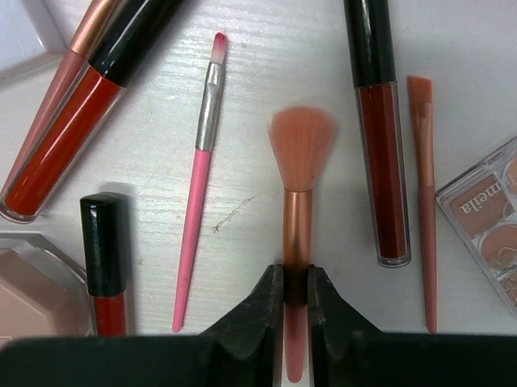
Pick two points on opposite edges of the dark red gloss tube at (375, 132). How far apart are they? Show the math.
Physical size: about 1.3 cm
Endpoints: (361, 134), (400, 130)
Size in pixels = sqrt((400 - 361)^2 + (134 - 130)^2) = 39 px
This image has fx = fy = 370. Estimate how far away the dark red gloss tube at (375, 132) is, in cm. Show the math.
Distance = focal length * physical size / size in pixels = 370 * 1.3 / 39 = 12.3 cm
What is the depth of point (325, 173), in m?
0.136
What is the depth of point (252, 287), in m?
0.152
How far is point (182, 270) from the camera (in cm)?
14.8
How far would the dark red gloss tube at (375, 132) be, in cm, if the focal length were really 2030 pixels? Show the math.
Distance = focal length * physical size / size in pixels = 2030 * 1.3 / 39 = 67.7 cm
